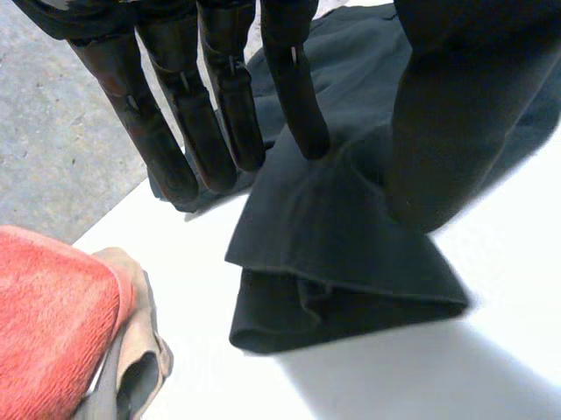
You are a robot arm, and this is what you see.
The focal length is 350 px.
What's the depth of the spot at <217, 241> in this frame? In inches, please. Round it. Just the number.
12
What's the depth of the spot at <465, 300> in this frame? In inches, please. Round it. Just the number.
6
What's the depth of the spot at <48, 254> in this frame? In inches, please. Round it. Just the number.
11
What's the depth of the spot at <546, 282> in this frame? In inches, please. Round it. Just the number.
5
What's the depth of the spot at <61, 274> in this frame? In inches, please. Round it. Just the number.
10
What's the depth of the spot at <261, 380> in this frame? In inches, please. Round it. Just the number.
7
